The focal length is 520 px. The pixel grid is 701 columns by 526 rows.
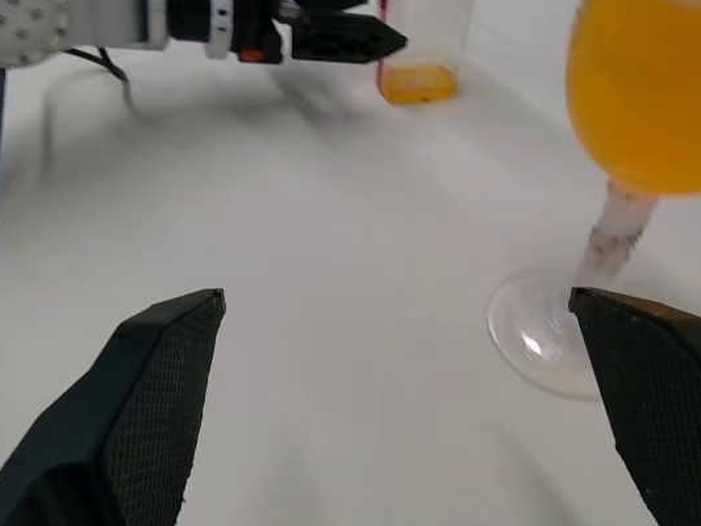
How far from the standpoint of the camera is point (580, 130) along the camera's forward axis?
0.525 feet

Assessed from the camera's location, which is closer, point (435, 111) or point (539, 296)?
point (539, 296)

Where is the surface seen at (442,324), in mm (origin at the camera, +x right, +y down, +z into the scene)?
(41, 27, 228)

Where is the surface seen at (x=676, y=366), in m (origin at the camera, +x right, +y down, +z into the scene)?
(0.046, 0.014, 0.072)

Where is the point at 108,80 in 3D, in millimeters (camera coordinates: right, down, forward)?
(-182, -137, 385)

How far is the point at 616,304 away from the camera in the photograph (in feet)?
0.293

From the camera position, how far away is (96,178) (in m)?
0.301

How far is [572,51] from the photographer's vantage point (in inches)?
6.10

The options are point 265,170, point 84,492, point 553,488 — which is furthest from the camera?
point 265,170

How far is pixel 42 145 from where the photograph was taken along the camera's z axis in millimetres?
324

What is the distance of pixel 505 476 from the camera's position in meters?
0.180

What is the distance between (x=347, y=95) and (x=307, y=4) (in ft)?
0.224

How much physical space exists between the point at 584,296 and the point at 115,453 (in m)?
0.086

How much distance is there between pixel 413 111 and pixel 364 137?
48 millimetres

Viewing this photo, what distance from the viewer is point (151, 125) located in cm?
33.8

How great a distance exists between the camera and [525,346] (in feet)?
0.720

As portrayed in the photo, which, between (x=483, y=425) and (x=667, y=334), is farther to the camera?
(x=483, y=425)

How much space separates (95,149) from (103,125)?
1.11 inches

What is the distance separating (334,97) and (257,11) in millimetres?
87

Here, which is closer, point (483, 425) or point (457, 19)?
point (483, 425)

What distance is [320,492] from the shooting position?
175mm

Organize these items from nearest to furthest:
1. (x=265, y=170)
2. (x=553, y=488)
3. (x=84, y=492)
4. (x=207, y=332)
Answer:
1. (x=84, y=492)
2. (x=207, y=332)
3. (x=553, y=488)
4. (x=265, y=170)

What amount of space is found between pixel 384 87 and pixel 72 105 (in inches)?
8.63
